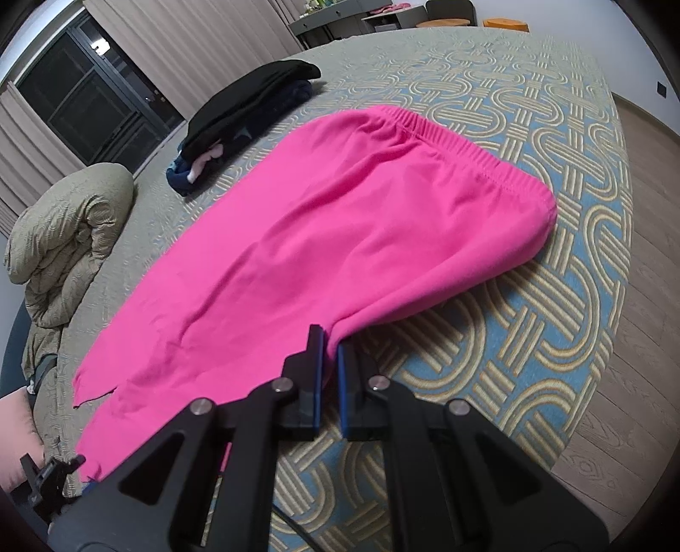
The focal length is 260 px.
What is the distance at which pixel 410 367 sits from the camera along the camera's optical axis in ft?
0.426

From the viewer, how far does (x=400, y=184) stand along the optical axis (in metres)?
0.163

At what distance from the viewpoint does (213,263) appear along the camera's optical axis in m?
0.263

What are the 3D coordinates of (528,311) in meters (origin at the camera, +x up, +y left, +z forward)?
(-0.024, -0.109, 0.111)

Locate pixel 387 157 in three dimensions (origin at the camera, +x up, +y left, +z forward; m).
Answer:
(0.090, -0.048, 0.197)

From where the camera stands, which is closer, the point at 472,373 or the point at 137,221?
the point at 472,373

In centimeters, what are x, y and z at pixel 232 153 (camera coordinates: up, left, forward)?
(20.2, 17.1, 41.1)

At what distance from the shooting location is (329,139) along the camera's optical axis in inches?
9.95

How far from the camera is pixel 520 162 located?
152mm

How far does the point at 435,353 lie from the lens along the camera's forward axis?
0.417 feet

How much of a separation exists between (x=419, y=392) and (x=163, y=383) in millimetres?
233

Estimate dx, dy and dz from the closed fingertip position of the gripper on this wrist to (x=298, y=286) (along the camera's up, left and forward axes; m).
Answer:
(0.024, 0.022, 0.046)

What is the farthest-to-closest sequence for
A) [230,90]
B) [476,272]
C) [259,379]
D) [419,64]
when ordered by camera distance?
[230,90]
[419,64]
[259,379]
[476,272]

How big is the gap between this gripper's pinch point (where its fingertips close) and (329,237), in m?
0.071

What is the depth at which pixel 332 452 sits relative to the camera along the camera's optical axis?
0.398 feet

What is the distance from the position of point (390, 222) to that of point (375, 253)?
0.021m

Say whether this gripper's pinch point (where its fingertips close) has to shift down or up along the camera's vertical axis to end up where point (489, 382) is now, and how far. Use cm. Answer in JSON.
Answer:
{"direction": "down", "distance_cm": 2.2}

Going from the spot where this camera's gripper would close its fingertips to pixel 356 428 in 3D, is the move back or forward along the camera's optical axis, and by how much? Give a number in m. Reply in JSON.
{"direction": "back", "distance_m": 0.065}

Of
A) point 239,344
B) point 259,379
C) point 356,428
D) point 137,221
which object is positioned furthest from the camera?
point 137,221

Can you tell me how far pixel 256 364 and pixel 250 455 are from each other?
0.428 feet

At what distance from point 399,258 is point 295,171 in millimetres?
171

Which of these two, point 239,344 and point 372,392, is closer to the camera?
point 372,392

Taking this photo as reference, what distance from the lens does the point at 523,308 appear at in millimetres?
113

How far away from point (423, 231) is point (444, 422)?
10.6 cm

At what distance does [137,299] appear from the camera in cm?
34.5

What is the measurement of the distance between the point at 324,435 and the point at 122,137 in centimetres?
252.1

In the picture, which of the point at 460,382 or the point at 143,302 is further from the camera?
the point at 143,302
